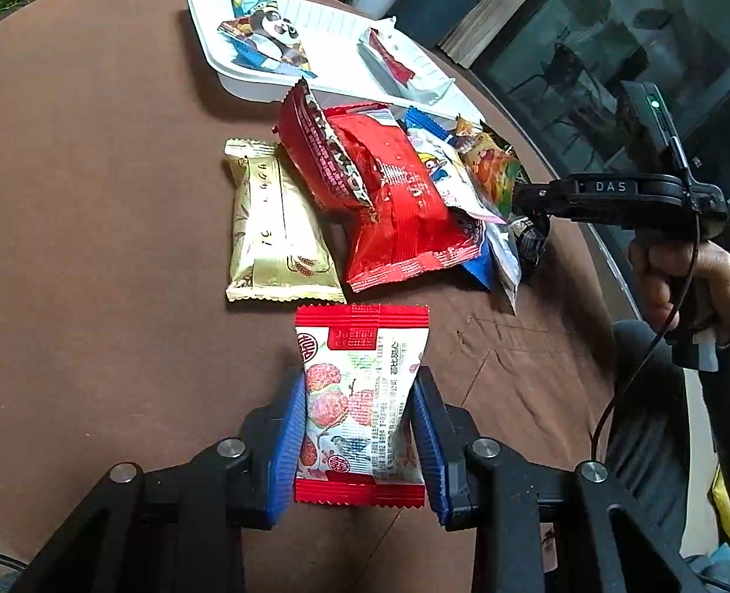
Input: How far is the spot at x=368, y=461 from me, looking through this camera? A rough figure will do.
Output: Around 4 in
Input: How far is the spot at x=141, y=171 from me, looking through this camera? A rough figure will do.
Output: Around 6 in
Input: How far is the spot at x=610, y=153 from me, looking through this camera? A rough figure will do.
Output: Around 87 in
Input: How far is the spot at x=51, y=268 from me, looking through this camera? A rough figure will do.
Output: Around 5 in
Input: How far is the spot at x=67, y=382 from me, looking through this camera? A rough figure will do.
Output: Around 4 in
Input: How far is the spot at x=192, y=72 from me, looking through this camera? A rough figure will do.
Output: Around 9 in
